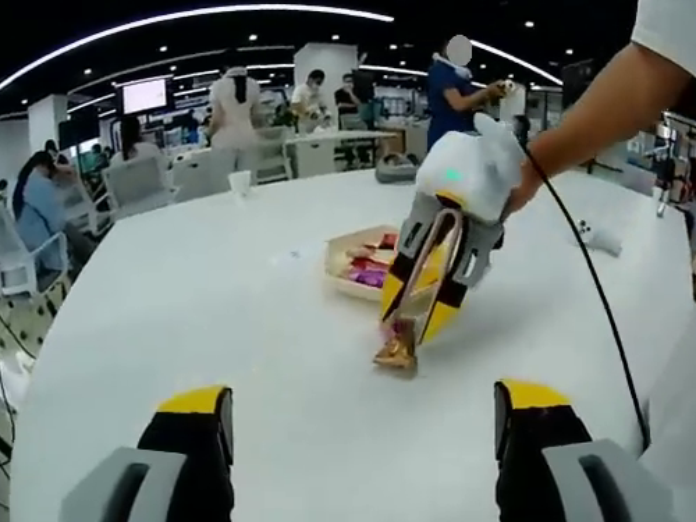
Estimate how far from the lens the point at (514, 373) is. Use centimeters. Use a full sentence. The estimated depth of the point at (514, 373) from the camera is 25.1 cm.
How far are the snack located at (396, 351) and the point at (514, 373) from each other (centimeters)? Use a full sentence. The distance from the snack located at (396, 351) to the point at (514, 373) is 12.8 cm.
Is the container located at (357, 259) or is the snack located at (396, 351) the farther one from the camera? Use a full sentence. Between the container located at (357, 259) and the snack located at (396, 351), the one lying at greater depth is the container.
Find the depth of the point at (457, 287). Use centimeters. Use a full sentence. The point at (457, 287) lies at roughly 25.2 cm from the camera.
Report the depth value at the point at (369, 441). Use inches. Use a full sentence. The point at (369, 441) has a depth from the camera of 8.2 in.
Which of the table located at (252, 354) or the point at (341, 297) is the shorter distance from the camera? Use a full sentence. From the camera's viewpoint, the closer of the table located at (252, 354) and the point at (341, 297) is the table located at (252, 354).
